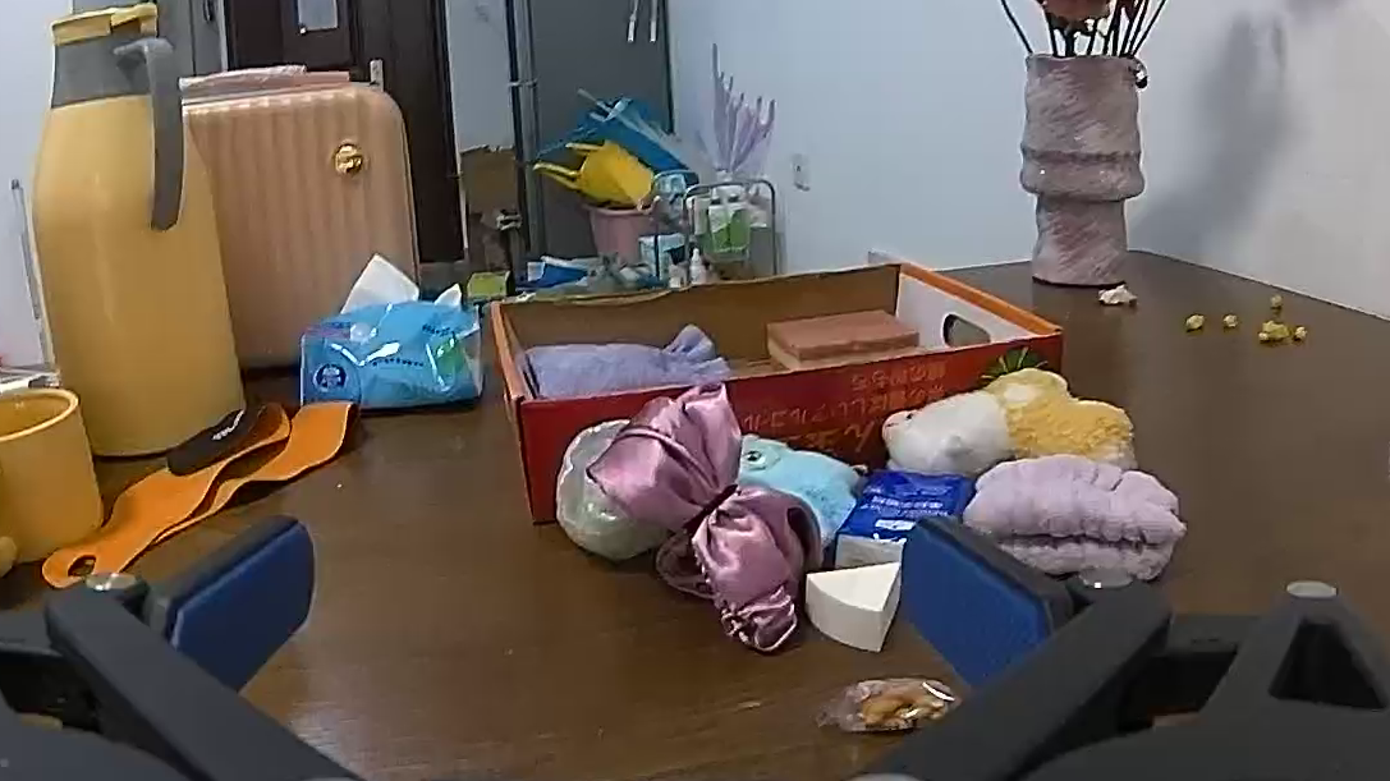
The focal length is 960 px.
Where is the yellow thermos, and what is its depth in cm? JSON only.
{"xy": [131, 257], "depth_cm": 58.3}
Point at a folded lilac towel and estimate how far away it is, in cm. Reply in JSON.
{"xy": [1083, 519], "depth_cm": 38.4}
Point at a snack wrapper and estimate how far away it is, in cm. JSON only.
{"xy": [885, 704], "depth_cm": 31.1}
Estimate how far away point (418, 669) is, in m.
0.370
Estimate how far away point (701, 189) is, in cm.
258.5
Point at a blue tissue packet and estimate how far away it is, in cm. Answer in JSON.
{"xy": [393, 353], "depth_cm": 67.6}
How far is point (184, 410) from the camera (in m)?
0.619
